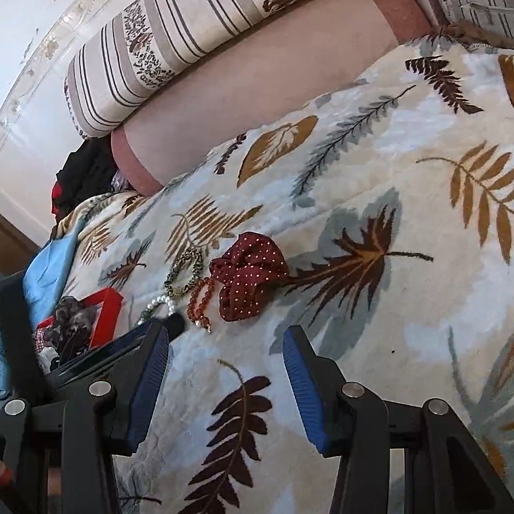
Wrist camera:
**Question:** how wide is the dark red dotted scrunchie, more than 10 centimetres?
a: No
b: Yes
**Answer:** a

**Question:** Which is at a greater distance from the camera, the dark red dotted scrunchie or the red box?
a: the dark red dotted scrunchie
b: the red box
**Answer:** b

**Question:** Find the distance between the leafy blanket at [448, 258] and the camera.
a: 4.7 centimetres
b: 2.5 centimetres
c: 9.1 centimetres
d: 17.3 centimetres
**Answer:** d

